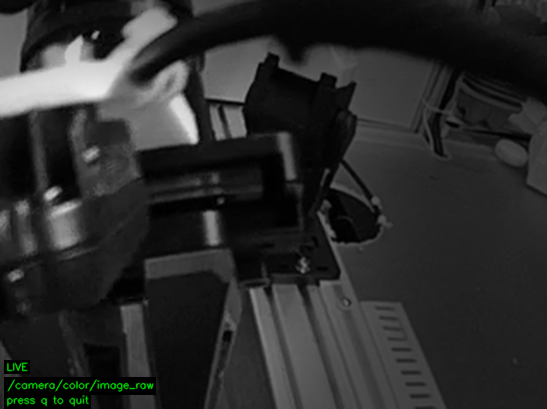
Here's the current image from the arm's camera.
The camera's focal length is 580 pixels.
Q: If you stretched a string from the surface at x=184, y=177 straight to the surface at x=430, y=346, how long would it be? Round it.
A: Best guess: 36 centimeters.
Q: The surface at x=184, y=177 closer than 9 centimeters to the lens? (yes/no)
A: No
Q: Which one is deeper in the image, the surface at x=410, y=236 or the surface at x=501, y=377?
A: the surface at x=410, y=236
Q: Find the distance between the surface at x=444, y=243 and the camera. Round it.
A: Maybe 57 centimeters.
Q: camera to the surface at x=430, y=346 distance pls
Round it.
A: About 44 centimeters.
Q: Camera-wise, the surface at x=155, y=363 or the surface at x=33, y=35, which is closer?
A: I'd say the surface at x=155, y=363.
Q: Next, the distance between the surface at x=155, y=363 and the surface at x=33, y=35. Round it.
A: About 11 centimeters.
